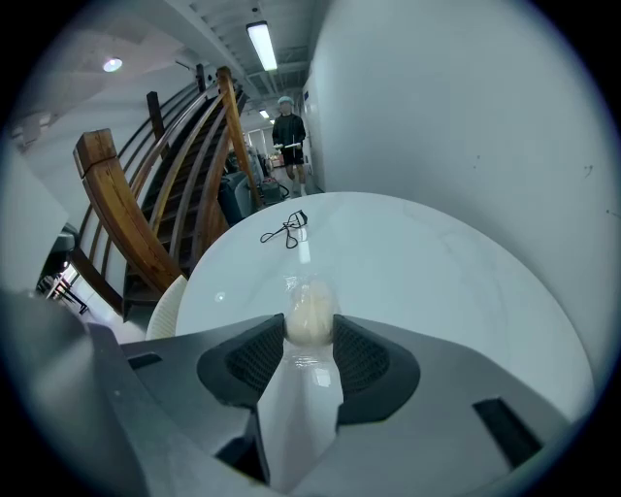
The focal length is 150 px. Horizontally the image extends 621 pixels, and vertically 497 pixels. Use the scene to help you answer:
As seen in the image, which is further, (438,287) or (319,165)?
(319,165)

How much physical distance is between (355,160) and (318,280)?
108.9 centimetres

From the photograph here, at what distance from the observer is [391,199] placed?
356 millimetres

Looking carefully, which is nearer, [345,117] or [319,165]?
[345,117]

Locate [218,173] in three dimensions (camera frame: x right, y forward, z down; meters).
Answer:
(-1.076, 1.458, -0.854)

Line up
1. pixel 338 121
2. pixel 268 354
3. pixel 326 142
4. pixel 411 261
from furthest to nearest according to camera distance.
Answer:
pixel 326 142 → pixel 338 121 → pixel 411 261 → pixel 268 354

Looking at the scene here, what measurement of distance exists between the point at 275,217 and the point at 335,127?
4.732ft

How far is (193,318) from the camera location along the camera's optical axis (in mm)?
161

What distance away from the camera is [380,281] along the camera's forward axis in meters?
0.175

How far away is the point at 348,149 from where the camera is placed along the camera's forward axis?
1.051 meters

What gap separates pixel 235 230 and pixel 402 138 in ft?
2.271

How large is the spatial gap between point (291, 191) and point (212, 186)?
6.271ft

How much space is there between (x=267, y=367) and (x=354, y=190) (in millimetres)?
1242

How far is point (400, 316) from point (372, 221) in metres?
0.197

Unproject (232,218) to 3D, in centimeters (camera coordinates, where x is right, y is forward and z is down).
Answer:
(-100.6, 174.7, -34.8)

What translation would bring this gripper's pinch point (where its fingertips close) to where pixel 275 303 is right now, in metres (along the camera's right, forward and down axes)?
(-0.037, 0.067, 0.019)

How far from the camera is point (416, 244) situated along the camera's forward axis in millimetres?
215

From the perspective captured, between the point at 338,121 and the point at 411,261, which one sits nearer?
the point at 411,261

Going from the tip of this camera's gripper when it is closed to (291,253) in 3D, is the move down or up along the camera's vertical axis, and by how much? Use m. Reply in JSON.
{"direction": "up", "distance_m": 0.040}

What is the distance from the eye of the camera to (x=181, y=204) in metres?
0.826

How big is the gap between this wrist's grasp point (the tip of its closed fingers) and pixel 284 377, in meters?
0.071

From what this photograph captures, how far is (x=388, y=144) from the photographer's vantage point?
0.553 meters

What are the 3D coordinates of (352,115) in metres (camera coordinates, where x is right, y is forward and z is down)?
(0.293, 0.795, -0.907)

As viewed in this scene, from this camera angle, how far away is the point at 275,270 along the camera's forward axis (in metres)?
0.219

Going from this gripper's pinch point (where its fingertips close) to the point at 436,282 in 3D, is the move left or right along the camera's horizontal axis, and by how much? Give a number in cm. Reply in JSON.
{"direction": "right", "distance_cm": 17.1}

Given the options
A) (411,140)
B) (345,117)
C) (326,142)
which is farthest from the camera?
(326,142)

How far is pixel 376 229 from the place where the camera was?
0.856 feet
